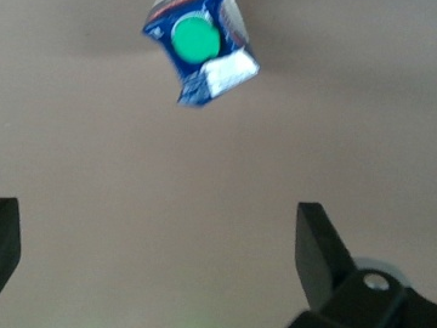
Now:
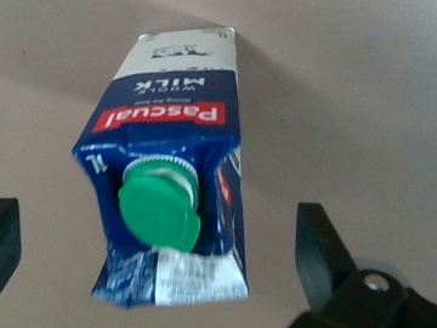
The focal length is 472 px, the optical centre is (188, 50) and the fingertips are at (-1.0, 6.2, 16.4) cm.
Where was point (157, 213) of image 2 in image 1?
[195, 39]
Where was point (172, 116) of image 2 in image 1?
out of view
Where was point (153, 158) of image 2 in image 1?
[185, 17]
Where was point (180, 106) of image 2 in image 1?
out of view
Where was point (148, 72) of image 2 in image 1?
out of view
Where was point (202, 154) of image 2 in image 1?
[209, 6]
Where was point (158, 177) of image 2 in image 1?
[190, 21]
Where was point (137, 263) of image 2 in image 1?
[197, 79]
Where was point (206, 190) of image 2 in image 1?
[217, 20]
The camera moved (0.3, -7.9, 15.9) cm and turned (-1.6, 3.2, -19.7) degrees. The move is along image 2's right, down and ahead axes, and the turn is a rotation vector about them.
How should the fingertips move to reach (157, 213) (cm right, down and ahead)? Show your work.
In image 1: (195, 39)
Lens distortion: small
With the camera's turn undone = (195, 39) rotated by (1.6, -3.2, 19.7) degrees = (175, 25)
Parallax in y = 25 - 213 = -188 px
Pixels from centre = 25 - 50 = -25 px
Depth = (focal length * move down - pixels from centre * move ahead) / parallax = (472 * (-7.9) - (-25) * 15.9) / (-188) = (-3728.8 - (-397.5)) / (-188) = -3331.3 / (-188) = 17.7 cm
Right of the camera = (x - centre x) * depth / focal length = (157 - 188) * 17.7 / 472 = -1.2 cm
Down from the camera = (y - centre y) * depth / focal length = (213 - 50) * 17.7 / 472 = 6.1 cm
Offset = (right, down, depth) - fingertips = (-1.2, 6.1, 17.7) - (-1.0, 6.2, 16.4) = (-0.2, -0.1, 1.3) cm
Between the fingers? maybe
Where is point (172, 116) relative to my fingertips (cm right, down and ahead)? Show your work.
In image 1: out of view, so can't triangulate
Estimated depth ~ 20.3 cm
Right of the camera = (x - centre x) * depth / focal length = (172 - 188) * 20.3 / 472 = -0.7 cm
Down from the camera = (y - centre y) * depth / focal length = (116 - 50) * 20.3 / 472 = 2.8 cm
Offset = (right, down, depth) - fingertips = (-0.7, 2.8, 20.3) - (-1.0, 6.2, 16.4) = (0.3, -3.4, 3.9) cm
Between the fingers? no
